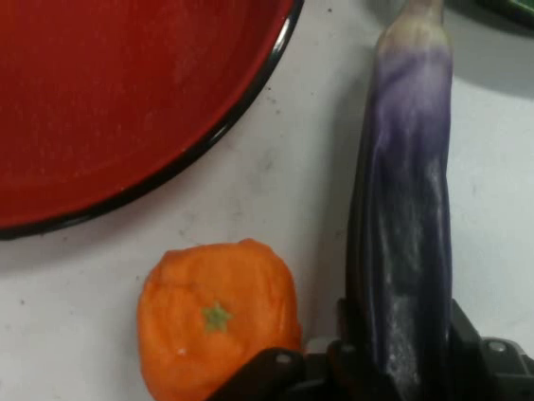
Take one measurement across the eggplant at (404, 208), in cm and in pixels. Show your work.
Actual span: about 2.9 cm
Edges: (350, 208), (448, 208)
Span in the image = 448 - 350 = 98 px
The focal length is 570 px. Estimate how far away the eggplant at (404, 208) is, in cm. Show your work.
Depth = focal length * actual span / span in the image = 570 * 2.9 / 98 = 16.9 cm
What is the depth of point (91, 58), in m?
0.233
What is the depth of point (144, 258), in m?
0.229
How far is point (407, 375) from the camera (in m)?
0.149
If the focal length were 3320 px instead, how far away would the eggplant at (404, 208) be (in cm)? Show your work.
Depth = focal length * actual span / span in the image = 3320 * 2.9 / 98 = 98.2 cm
